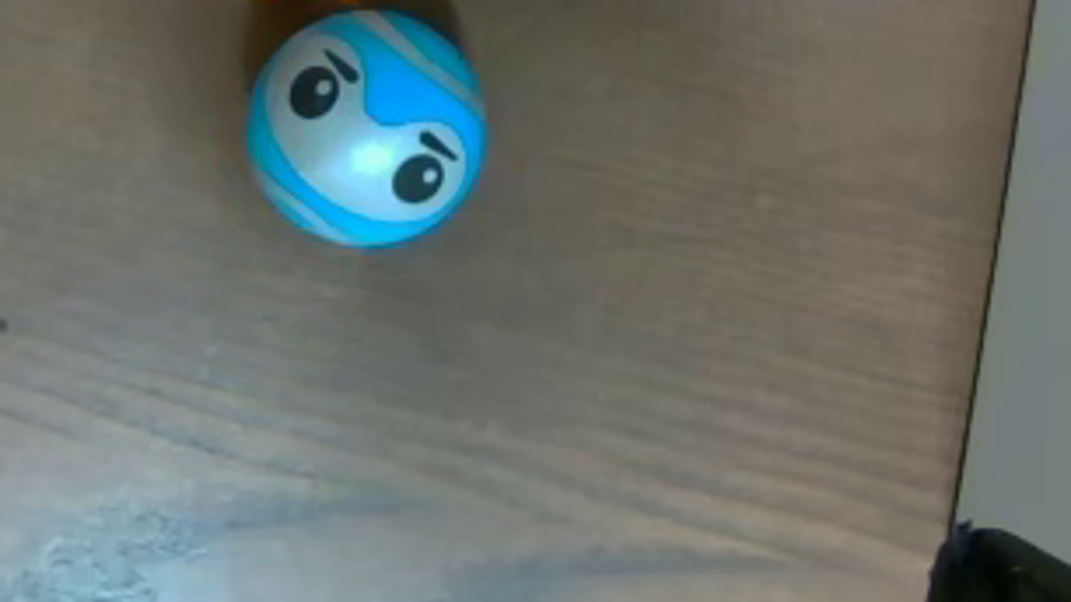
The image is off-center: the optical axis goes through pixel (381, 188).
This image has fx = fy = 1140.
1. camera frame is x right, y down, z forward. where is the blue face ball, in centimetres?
(-0.5, -2.0, 25.7)
